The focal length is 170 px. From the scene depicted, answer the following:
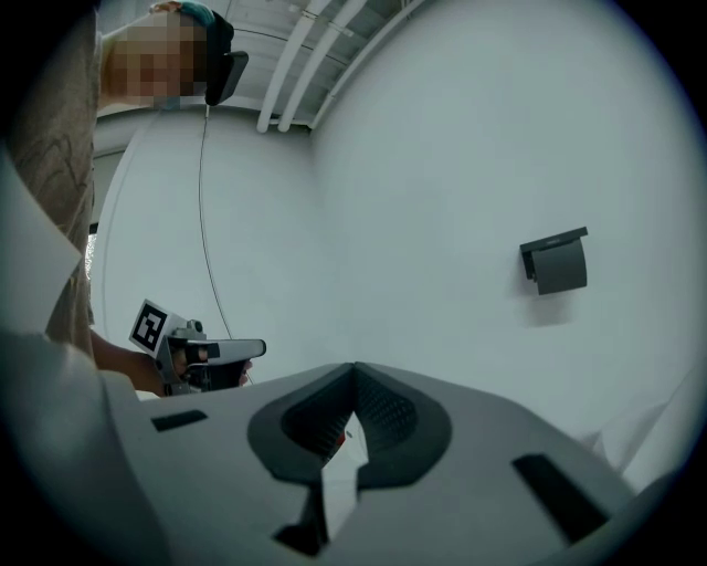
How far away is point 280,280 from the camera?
94.5 cm

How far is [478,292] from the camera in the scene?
1.518 ft

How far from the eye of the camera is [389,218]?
28.40 inches

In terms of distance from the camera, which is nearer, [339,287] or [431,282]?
[431,282]

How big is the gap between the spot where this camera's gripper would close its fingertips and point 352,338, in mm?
1013

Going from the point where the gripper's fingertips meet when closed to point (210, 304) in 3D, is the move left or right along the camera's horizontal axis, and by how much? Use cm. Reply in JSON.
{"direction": "left", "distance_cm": 72.6}

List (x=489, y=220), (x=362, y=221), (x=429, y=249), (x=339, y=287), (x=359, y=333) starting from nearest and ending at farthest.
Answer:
(x=489, y=220) → (x=429, y=249) → (x=362, y=221) → (x=359, y=333) → (x=339, y=287)

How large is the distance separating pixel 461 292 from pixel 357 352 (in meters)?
0.76

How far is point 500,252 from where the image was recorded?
395 millimetres

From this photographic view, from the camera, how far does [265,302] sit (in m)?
0.87

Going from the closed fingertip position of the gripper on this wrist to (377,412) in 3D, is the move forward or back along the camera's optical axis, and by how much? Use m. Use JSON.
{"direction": "back", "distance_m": 0.030}

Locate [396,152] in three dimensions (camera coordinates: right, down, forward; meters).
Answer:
(0.192, -0.577, 0.627)

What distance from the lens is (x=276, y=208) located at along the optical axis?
1013 millimetres

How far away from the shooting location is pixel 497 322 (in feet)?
1.37

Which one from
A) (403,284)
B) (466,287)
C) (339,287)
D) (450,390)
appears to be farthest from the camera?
(339,287)

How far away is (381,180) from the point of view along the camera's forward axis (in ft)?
2.37

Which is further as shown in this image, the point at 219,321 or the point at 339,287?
the point at 339,287

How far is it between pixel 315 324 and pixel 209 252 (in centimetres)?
74.9

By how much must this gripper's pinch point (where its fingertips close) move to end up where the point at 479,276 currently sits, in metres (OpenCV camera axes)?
(0.410, -0.065, 0.348)

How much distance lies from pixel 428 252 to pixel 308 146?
151.4 centimetres

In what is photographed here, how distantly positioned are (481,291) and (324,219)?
3.554 ft

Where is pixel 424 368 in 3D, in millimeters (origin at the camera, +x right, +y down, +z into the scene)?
(313, 386, 647)

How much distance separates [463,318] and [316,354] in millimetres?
837

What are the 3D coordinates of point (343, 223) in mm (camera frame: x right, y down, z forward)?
(-63, -355, 1009)

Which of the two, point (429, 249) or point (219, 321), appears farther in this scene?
point (219, 321)

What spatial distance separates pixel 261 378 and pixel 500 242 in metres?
1.20

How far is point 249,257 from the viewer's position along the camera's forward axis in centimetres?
86.3
